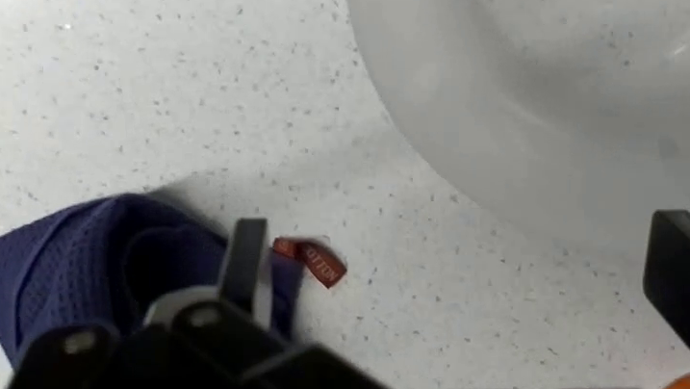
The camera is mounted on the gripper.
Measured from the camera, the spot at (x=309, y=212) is 32.8 centimetres away.
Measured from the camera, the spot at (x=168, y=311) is 12.0 centimetres away.
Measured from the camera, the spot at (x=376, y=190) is 32.3 centimetres away.
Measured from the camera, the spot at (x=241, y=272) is 13.3 centimetres away.
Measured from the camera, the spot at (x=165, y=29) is 30.6 centimetres away.
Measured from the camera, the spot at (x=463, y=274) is 33.3 centimetres away.
